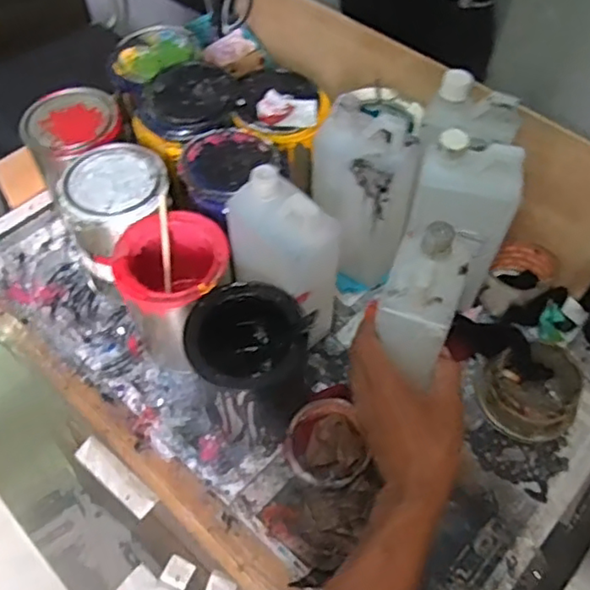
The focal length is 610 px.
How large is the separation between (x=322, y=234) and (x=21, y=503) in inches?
33.51

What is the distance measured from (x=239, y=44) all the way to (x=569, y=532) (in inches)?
25.90

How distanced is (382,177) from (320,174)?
0.248ft

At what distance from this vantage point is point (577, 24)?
622 mm

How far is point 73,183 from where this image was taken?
0.61m

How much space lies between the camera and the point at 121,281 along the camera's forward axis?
0.56 metres

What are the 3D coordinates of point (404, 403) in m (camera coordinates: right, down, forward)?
(0.080, 0.079, 0.449)

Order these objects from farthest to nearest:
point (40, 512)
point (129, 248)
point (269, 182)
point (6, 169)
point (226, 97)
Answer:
point (40, 512)
point (6, 169)
point (226, 97)
point (129, 248)
point (269, 182)

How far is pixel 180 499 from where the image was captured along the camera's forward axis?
57.6cm

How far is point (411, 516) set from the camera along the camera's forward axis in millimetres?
407

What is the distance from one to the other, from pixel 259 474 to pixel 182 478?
7.4 centimetres

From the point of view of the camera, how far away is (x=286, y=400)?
56.2 centimetres

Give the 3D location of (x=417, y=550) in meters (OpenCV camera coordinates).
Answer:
(0.079, 0.166, 0.397)

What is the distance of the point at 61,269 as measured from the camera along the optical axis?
72.1cm

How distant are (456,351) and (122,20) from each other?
0.95 meters

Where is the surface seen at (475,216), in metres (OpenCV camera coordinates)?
(0.174, -0.075, 0.591)

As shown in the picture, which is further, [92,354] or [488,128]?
[92,354]

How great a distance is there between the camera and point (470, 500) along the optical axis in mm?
581

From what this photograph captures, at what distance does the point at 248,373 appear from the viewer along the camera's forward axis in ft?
2.11

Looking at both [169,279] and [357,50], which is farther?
[357,50]

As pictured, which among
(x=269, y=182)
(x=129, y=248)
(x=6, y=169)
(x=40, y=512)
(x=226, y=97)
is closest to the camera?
(x=269, y=182)

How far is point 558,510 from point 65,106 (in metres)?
0.65

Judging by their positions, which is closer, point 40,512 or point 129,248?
point 129,248
